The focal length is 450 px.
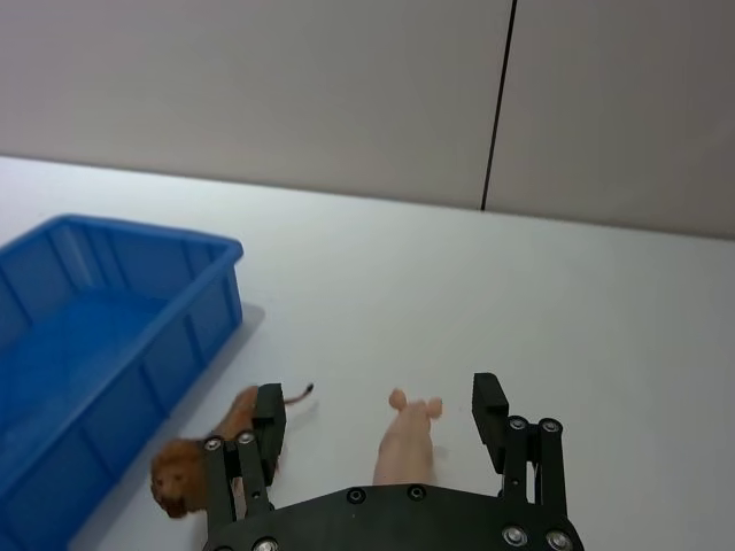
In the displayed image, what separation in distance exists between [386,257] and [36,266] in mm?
302

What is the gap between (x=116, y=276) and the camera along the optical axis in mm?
397

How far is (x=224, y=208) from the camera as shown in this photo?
542 millimetres

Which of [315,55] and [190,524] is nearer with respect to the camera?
[190,524]

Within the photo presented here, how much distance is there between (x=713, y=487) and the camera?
26.0cm

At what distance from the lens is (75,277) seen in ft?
1.296

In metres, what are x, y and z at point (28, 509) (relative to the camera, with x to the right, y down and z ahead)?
(-0.153, 0.106, 0.204)

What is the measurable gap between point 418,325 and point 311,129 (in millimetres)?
296

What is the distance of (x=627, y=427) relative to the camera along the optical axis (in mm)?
291

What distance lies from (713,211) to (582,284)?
0.182 meters

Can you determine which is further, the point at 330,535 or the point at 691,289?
the point at 691,289

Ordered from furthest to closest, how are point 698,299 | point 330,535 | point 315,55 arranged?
point 315,55
point 698,299
point 330,535

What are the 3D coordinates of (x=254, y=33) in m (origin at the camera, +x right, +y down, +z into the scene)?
(-0.123, -0.269, 0.498)

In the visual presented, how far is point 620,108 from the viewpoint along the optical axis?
437 mm

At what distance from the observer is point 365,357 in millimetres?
345

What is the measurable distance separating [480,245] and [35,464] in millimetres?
401

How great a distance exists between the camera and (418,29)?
452 millimetres
